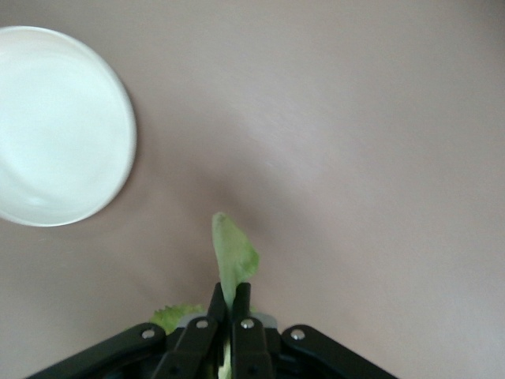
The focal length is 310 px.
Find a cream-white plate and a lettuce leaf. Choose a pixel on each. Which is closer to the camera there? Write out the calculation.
Cream-white plate: at (56, 126), depth ≈ 32.5 cm
Lettuce leaf: at (232, 260), depth ≈ 15.4 cm
Comparison: 15.4 < 32.5
Closer to the camera: lettuce leaf
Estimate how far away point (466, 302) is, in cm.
35.6
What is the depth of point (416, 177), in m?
0.334
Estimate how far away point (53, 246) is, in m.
0.352
